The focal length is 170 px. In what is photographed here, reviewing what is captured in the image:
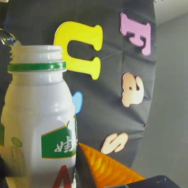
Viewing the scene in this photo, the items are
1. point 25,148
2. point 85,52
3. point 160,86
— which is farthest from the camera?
point 160,86

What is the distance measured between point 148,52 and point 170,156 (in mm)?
1139

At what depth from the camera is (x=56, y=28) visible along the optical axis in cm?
84.2

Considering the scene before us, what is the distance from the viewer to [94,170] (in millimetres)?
104

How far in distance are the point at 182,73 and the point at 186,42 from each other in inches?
16.27

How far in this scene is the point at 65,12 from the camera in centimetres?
87.0

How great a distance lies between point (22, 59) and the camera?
0.094m

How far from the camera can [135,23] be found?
1230 millimetres

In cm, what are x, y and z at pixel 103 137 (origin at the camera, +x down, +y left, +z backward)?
(31.0, -6.7, -105.3)

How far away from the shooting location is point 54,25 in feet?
2.733

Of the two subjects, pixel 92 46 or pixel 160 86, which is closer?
pixel 92 46

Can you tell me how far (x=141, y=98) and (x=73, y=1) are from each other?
876 millimetres

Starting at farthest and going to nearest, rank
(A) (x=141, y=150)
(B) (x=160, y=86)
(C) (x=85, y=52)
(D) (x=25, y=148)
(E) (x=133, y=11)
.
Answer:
1. (B) (x=160, y=86)
2. (A) (x=141, y=150)
3. (E) (x=133, y=11)
4. (C) (x=85, y=52)
5. (D) (x=25, y=148)

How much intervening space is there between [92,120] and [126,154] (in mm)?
490

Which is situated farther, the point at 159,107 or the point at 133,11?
the point at 159,107

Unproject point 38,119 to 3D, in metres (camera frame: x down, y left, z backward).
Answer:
(0.017, 0.031, -0.096)

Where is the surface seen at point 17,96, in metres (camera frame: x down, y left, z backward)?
(0.002, 0.045, -0.096)

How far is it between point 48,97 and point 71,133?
32 millimetres

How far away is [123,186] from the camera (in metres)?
0.081

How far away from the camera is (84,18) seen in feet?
3.107

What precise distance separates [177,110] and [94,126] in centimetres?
108.5

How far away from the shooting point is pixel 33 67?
0.094 m

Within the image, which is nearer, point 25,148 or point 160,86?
point 25,148
